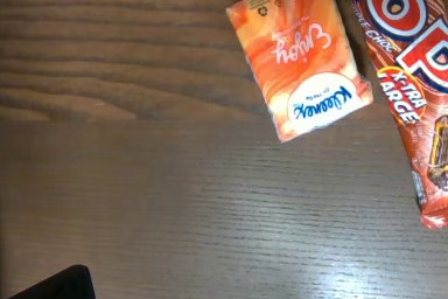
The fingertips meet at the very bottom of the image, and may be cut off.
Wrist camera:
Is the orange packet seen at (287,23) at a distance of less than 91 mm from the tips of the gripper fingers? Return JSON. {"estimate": false}
